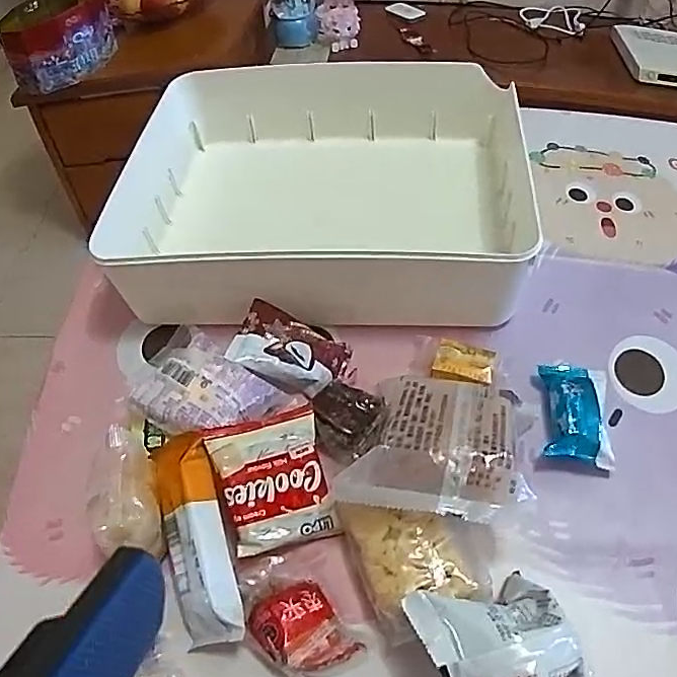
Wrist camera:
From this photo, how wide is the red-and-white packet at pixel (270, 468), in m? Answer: 0.064 metres
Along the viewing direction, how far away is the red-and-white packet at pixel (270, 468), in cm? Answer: 35.5 centimetres
